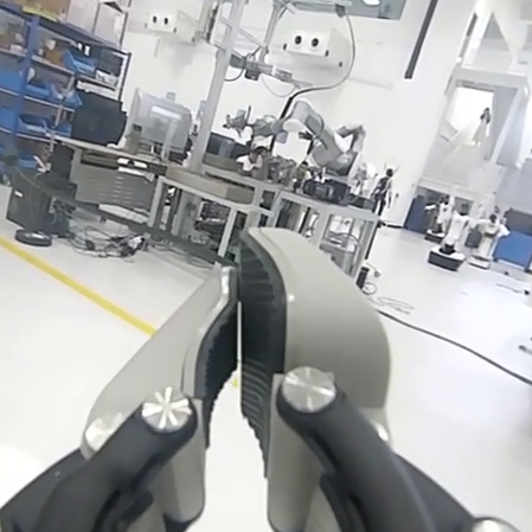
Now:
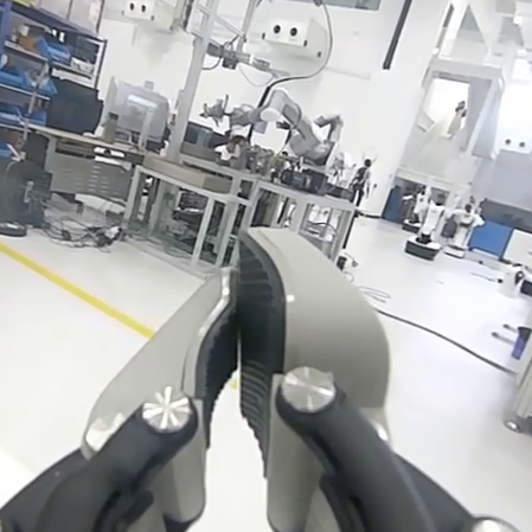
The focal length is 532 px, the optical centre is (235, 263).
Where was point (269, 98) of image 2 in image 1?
[292, 109]
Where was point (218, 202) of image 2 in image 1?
[240, 212]
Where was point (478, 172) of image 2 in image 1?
[502, 181]
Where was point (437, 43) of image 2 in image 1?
[460, 52]
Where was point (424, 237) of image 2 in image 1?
[448, 247]
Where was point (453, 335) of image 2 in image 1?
[479, 348]
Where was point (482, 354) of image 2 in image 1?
[510, 368]
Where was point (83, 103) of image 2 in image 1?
[107, 115]
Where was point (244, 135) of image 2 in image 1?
[266, 146]
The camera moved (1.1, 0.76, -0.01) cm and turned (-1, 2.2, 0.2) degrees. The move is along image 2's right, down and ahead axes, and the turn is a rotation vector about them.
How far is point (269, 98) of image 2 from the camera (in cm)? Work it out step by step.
Match in image 1: (292, 109)
Lens distortion: small
Corrected for the turn = (292, 109) rotated by (1, -2.2, -0.2) degrees = (271, 99)
Parallax in x = 271 - 269 = 2 px, too small to triangulate
Estimated depth ≈ 386.0 cm
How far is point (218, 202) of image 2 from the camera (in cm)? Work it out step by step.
Match in image 1: (240, 212)
Lens distortion: small
Corrected for the turn = (240, 212) rotated by (1, -2.2, -0.2) degrees = (219, 203)
Parallax in x = 219 - 218 = 1 px, too small to triangulate
Estimated depth ≈ 410.1 cm
